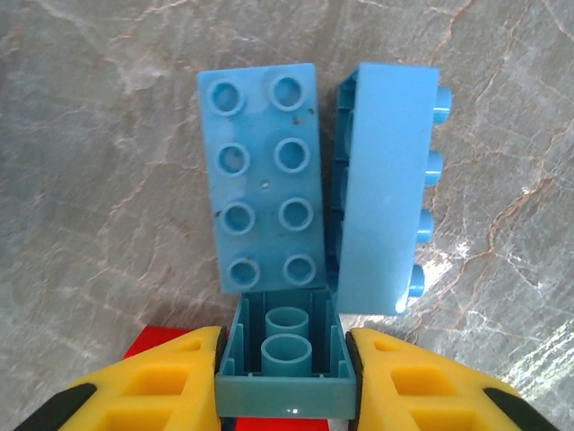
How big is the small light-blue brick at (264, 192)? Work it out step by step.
True size ≈ 6.1 cm
Opposite edges: (255, 67), (272, 289)
Size in pixels = sqrt((272 - 255)^2 + (289 - 67)^2) = 223 px
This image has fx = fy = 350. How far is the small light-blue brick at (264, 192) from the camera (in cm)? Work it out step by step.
Distance = focal length * true size / size in pixels = 350 * 6.1 / 223 = 9.6 cm
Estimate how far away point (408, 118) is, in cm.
8.4
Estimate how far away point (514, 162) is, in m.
0.12
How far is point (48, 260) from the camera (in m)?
0.12
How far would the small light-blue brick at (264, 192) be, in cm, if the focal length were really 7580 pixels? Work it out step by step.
Distance = focal length * true size / size in pixels = 7580 * 6.1 / 223 = 207.3 cm
